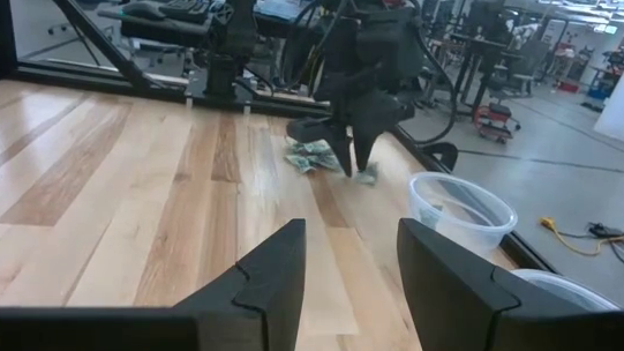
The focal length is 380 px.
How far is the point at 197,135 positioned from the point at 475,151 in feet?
11.443

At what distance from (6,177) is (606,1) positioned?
5688 millimetres

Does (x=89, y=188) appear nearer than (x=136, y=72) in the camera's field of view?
Yes

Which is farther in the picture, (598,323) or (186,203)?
(186,203)

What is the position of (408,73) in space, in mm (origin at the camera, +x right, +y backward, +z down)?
(110, -420, -116)

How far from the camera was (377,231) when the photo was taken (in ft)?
1.441

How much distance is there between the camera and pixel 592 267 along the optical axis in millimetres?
2133

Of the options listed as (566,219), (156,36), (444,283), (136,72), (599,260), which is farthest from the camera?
(566,219)

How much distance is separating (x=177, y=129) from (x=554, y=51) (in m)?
5.158

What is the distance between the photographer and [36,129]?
0.489 m

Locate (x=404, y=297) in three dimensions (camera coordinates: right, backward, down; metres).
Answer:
(0.086, -0.348, 0.113)

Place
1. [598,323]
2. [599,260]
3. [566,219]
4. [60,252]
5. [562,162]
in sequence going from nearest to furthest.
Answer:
[598,323] < [60,252] < [599,260] < [566,219] < [562,162]

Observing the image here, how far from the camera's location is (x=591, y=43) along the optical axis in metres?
4.355

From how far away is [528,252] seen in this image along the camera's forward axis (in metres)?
0.428

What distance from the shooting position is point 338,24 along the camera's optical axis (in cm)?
44.3

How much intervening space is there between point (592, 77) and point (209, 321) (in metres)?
5.692

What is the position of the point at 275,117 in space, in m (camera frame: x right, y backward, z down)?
(-0.071, -0.727, -0.113)

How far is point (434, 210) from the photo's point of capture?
32.9 cm

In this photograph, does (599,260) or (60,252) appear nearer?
(60,252)

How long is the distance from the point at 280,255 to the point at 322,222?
1.169ft

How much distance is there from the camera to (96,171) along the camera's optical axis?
1.418 ft

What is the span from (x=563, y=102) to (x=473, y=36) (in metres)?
1.441

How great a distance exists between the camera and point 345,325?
0.306m
